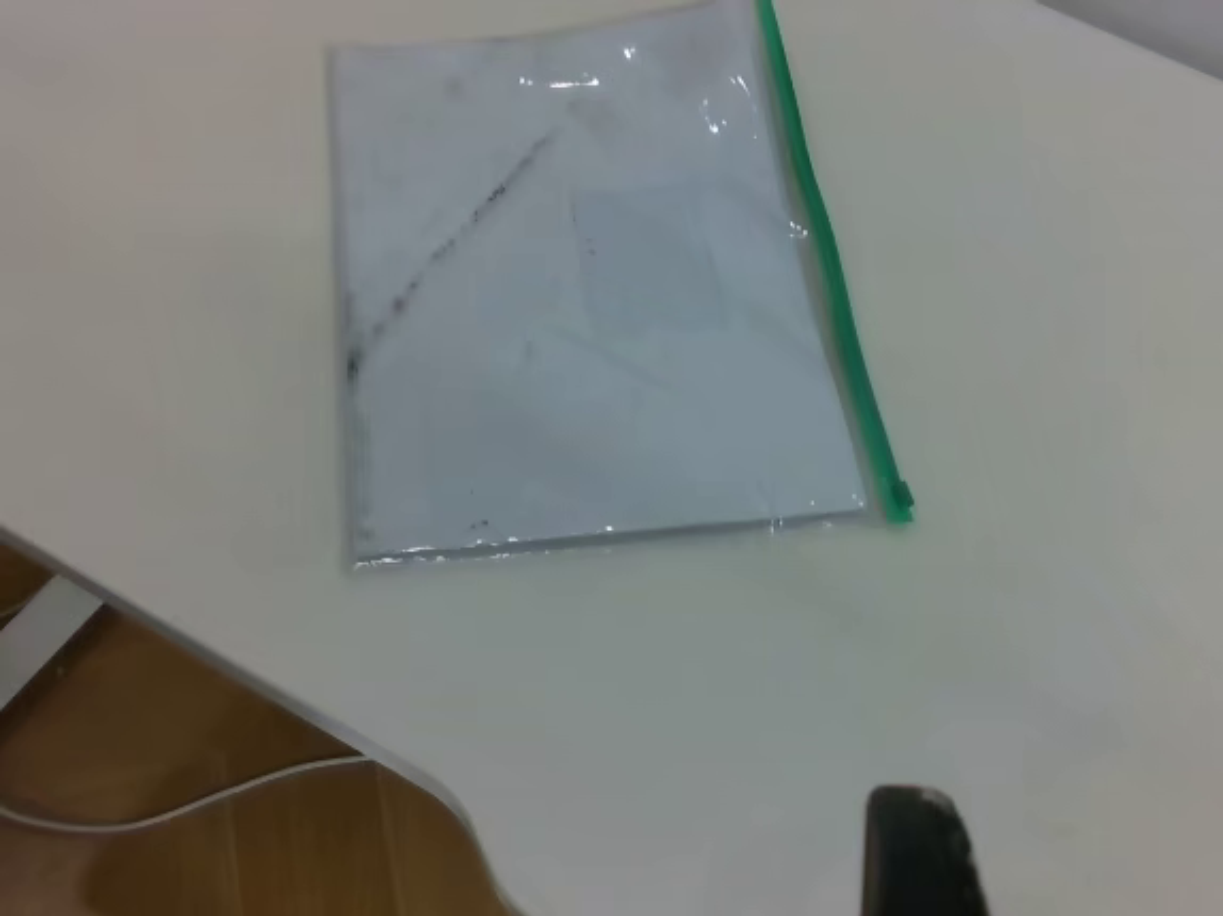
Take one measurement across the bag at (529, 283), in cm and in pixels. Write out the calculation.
True size ≈ 23.6 cm
Endpoints: (339, 298), (841, 259)
Size in pixels = √((841 - 339)² + (298 - 259)²) = 504 px
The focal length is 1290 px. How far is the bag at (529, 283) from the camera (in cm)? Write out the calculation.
Depth = focal length · true size / size in pixels = 1290 · 23.6 / 504 = 60.4 cm
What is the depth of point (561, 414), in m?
0.567
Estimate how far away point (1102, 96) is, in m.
0.713
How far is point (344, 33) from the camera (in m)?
0.678
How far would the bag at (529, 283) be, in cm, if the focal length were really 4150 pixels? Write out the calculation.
Depth = focal length · true size / size in pixels = 4150 · 23.6 / 504 = 194.3 cm
